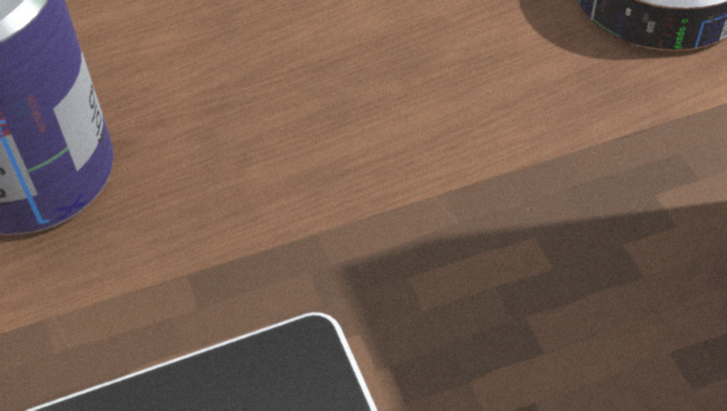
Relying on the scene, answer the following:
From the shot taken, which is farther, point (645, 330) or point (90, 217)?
point (90, 217)

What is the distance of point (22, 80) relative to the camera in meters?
0.385

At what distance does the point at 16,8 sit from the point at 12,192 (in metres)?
0.083

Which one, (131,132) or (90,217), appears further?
(131,132)

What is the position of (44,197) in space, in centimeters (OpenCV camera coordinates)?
(-12.9, -0.3, 43.0)

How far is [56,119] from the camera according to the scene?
1.341 ft

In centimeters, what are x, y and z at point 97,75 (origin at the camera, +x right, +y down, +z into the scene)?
(-12.7, -6.2, 50.5)

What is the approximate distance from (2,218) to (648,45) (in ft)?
0.985

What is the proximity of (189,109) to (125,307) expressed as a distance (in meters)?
0.109

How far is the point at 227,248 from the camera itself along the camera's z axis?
441 mm

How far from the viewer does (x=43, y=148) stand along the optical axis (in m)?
0.412

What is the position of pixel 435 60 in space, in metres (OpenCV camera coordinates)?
(0.034, -0.069, 0.505)

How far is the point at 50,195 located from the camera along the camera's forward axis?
0.431 meters

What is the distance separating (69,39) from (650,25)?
0.851 feet

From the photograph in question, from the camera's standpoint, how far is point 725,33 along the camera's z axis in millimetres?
500

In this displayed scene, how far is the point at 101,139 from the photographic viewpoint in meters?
0.447

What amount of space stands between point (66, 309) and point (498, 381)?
6.83 inches

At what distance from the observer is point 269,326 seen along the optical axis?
409mm

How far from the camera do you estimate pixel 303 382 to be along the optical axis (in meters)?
0.392

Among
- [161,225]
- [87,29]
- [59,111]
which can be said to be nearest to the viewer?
[59,111]

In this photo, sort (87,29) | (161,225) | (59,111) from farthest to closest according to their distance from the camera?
(87,29), (161,225), (59,111)

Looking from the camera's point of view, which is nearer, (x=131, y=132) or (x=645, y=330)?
(x=645, y=330)

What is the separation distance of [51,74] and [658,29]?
27.1cm
